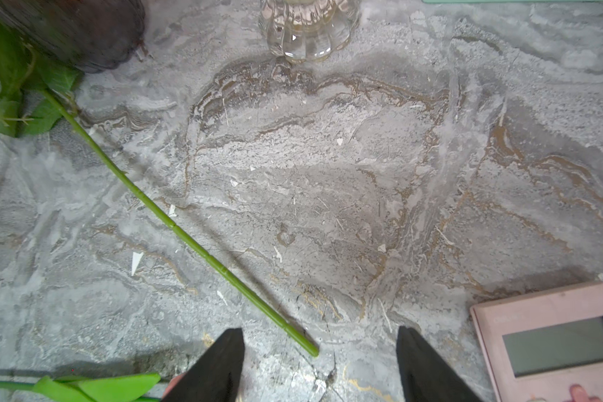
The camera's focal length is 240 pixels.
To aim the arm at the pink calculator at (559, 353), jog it 5.6 inches right and 2.1 inches down.
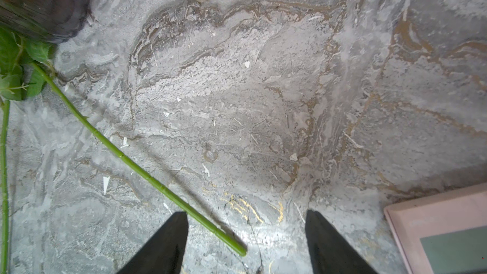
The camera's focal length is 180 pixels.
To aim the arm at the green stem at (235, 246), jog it 0.4 inches left and 2.7 inches down.
